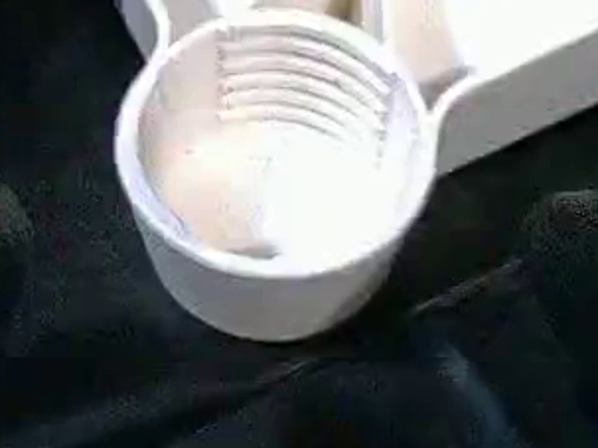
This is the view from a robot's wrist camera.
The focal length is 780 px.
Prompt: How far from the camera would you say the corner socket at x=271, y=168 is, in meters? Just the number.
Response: 0.159

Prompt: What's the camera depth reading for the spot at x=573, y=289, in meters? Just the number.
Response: 0.091

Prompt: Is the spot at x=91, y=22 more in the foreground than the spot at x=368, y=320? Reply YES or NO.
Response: NO.

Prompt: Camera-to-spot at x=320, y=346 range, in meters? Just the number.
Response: 0.150

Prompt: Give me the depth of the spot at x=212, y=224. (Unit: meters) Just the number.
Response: 0.154

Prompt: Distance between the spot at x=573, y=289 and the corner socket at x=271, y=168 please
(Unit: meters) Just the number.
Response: 0.080

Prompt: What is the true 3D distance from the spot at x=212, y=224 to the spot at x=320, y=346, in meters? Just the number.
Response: 0.032

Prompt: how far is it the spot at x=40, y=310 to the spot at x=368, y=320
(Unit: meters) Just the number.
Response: 0.063

